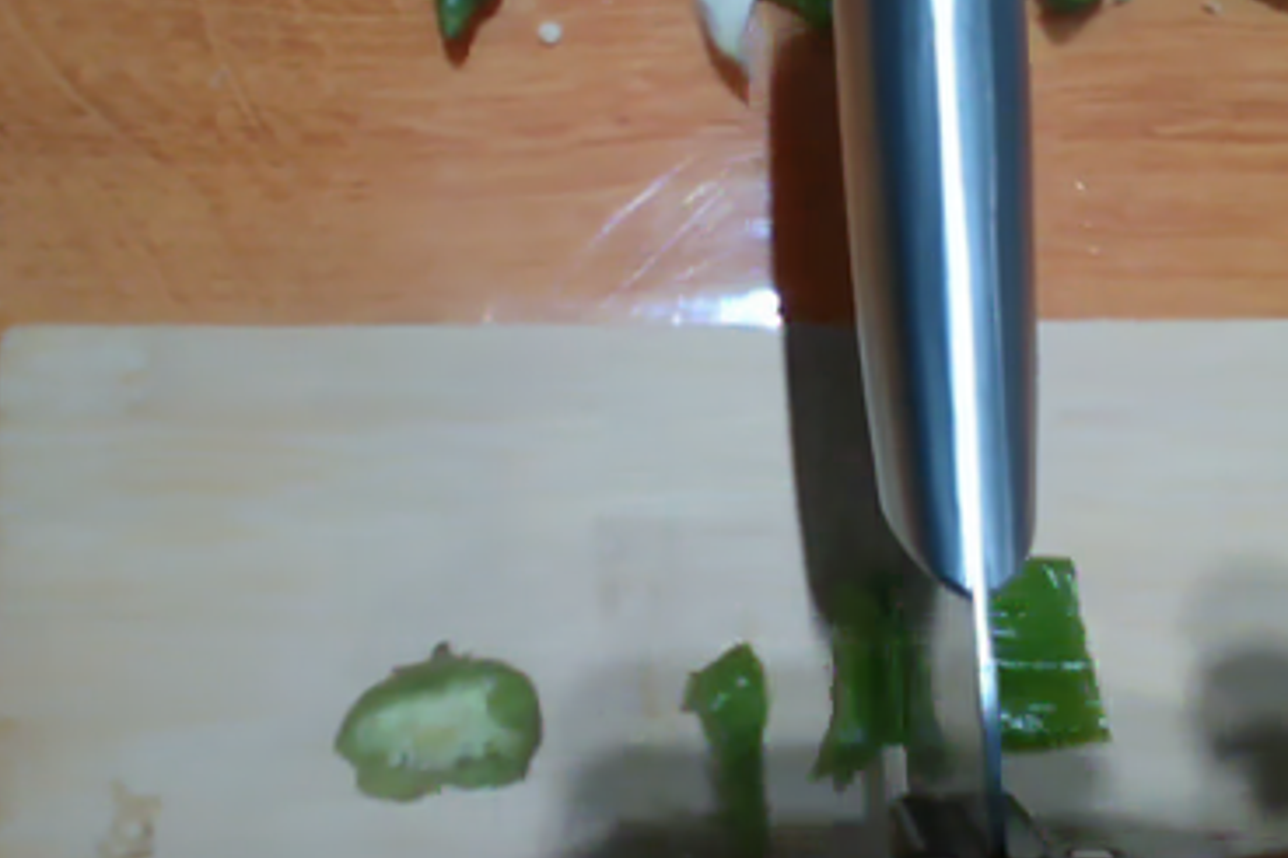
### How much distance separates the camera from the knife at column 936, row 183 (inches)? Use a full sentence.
The camera sees the knife at column 936, row 183 at a depth of 7.3 in.

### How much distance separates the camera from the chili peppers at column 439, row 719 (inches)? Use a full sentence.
The camera sees the chili peppers at column 439, row 719 at a depth of 11.5 in.

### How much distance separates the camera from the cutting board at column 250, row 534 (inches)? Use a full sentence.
The camera sees the cutting board at column 250, row 534 at a depth of 11.6 in.

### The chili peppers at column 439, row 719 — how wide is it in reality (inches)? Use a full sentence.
The span of the chili peppers at column 439, row 719 from edge to edge is 1.0 in.

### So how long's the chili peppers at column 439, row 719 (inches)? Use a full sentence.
The actual length of the chili peppers at column 439, row 719 is close to 1.5 in.

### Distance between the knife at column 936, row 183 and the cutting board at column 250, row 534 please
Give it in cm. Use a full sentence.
The estimated distance from the cutting board at column 250, row 534 to the knife at column 936, row 183 is 16.2 cm.

